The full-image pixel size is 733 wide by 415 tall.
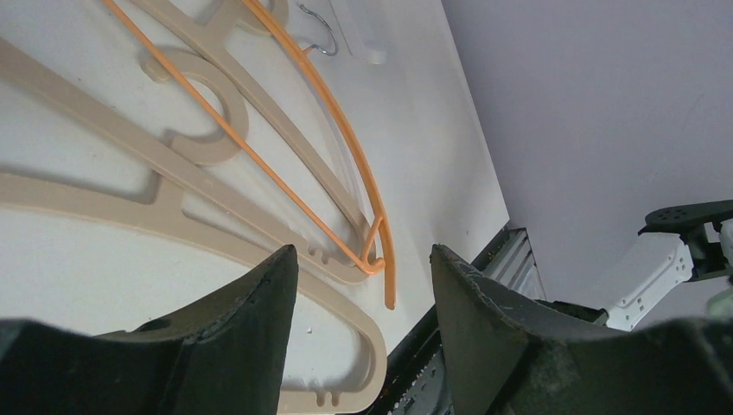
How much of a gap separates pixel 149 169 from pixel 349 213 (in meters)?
0.171

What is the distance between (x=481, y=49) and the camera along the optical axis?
0.689 metres

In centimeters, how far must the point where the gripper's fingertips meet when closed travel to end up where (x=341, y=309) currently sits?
18.2

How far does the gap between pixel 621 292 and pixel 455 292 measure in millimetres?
435

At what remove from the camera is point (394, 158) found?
434 mm

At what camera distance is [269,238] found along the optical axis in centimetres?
27.3

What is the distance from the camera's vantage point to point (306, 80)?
0.347m

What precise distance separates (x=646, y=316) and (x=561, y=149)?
339mm

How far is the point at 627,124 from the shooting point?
0.600 meters

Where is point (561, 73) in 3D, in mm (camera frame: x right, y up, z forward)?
(330, 232, 631)

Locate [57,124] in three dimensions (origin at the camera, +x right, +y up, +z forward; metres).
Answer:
(-0.163, 0.044, 0.193)

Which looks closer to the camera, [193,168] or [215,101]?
[193,168]

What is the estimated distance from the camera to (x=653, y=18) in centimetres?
54.8

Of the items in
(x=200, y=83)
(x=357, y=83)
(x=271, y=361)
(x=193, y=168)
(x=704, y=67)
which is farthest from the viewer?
(x=704, y=67)

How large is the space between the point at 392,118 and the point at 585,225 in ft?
1.497

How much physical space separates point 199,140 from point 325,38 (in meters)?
0.195

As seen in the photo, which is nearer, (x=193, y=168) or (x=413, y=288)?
(x=193, y=168)

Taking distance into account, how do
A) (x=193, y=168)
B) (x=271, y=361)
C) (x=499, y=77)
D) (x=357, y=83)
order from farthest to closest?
(x=499, y=77)
(x=357, y=83)
(x=193, y=168)
(x=271, y=361)

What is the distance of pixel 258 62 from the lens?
1.008ft

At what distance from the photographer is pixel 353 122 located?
390mm

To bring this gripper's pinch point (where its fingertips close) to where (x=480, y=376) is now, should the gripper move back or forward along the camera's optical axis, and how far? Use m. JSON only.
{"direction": "back", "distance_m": 0.065}

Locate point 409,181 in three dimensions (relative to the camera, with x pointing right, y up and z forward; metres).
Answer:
(0.050, 0.034, 0.450)

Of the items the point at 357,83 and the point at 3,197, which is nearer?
the point at 3,197

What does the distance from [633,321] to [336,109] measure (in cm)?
40.7

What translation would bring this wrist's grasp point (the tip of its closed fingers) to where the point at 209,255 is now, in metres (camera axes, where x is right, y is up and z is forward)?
(-0.102, -0.013, 0.093)

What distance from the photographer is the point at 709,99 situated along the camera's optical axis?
0.539 metres

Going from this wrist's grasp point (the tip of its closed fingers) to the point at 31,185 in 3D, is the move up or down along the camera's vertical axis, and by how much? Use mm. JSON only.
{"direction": "up", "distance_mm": 29}
